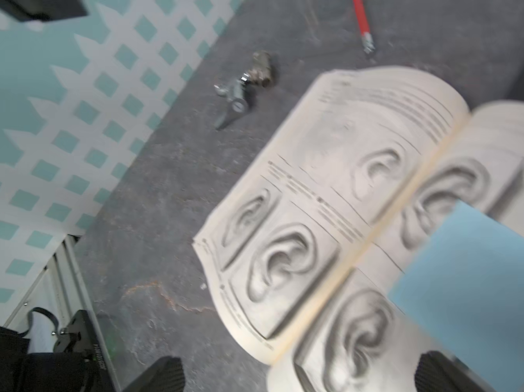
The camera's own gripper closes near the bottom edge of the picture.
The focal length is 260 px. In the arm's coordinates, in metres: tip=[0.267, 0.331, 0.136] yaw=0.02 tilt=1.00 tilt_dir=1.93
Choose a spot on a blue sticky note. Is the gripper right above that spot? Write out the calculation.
Blue sticky note: at (486, 291)
Where the gripper would land: (369, 371)
Gap right in the image ≈ 0.078 m
Gap up in the image ≈ 0.043 m
Image right, in the arm's axes = (cos(yaw), sin(yaw)) = (cos(0.02), sin(0.02)) = (1.000, 0.020)
Image up, in the arm's axes = (-sin(yaw), cos(yaw)) = (-0.020, 1.000)
Move = gap right × image right + gap up × image up = 0.078 × (1.000, 0.020) + 0.043 × (-0.020, 1.000) = (0.077, 0.045) m
New position = tip + move = (0.267, 0.331) + (0.077, 0.045) = (0.344, 0.376) m
Length of the move = √(0.077² + 0.045²) = 0.089 m
Lined up (within 0.02 m)? 0.089 ≥ 0.02, so no
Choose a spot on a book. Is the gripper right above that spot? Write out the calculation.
Book: at (379, 150)
Where the gripper would land: (369, 371)
Gap right in the image ≈ 0.029 m
Gap up in the image ≈ 0.153 m
Image right, in the arm's axes = (cos(yaw), sin(yaw)) = (cos(0.02), sin(0.02)) = (1.000, 0.020)
Image up, in the arm's axes = (-sin(yaw), cos(yaw)) = (-0.020, 1.000)
Move = gap right × image right + gap up × image up = 0.029 × (1.000, 0.020) + 0.153 × (-0.020, 1.000) = (0.026, 0.154) m
New position = tip + move = (0.267, 0.331) + (0.026, 0.154) = (0.293, 0.485) m
Length of the move = √(0.026² + 0.154²) = 0.156 m
Lined up (within 0.02 m)? 0.156 ≥ 0.02, so no
